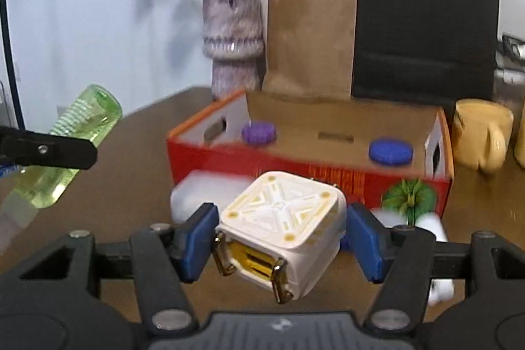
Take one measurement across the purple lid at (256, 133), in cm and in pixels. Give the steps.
Real size ≈ 5.5 cm
Opposite edges: (241, 133), (276, 133)
Size in the image = 276 - 241 = 35 px
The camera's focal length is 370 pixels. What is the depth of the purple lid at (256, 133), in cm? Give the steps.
Distance from the camera = focal length * real size / size in the image = 370 * 5.5 / 35 = 58.1 cm
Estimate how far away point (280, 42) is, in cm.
77.1
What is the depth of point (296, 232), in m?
0.122
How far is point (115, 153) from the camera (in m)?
0.558
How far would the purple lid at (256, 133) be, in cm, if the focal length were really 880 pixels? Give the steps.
Distance from the camera = focal length * real size / size in the image = 880 * 5.5 / 35 = 138.3 cm
